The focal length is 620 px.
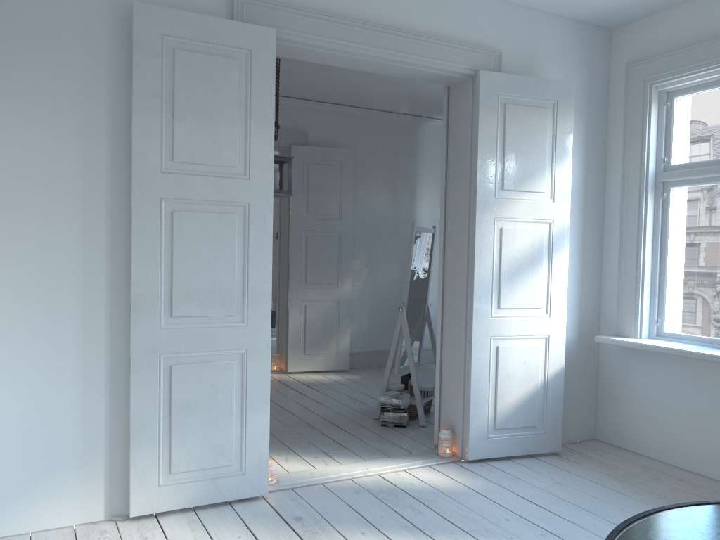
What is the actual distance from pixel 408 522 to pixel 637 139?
2.75 metres

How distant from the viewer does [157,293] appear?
2.86m

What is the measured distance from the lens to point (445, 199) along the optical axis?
4.00m

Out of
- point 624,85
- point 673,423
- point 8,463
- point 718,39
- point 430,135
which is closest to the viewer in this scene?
point 8,463

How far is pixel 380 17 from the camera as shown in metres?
3.41

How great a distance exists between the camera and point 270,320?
3122 millimetres

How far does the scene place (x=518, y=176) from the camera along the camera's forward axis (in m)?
3.78

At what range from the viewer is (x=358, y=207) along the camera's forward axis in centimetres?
680

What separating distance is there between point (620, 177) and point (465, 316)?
147cm

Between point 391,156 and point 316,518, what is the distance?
4.77 m

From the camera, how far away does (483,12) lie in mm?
3730

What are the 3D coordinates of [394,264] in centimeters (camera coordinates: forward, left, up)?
(704, -39, 19)

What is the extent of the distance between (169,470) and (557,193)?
2733mm

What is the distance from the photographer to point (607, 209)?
14.0 ft

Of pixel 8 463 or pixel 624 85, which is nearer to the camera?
pixel 8 463

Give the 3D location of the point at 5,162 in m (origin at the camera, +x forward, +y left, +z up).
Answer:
(2.62, 1.49, 0.50)

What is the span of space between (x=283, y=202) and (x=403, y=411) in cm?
291

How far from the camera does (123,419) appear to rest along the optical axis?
2.89 metres

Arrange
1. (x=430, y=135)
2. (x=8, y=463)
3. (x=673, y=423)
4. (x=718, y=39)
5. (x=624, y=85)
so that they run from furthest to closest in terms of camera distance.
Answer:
(x=430, y=135)
(x=624, y=85)
(x=673, y=423)
(x=718, y=39)
(x=8, y=463)

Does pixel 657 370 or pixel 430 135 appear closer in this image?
pixel 657 370

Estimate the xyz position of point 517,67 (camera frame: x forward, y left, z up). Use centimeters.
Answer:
(387, -98, 133)

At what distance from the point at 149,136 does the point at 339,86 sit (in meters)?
3.31

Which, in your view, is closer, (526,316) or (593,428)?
(526,316)
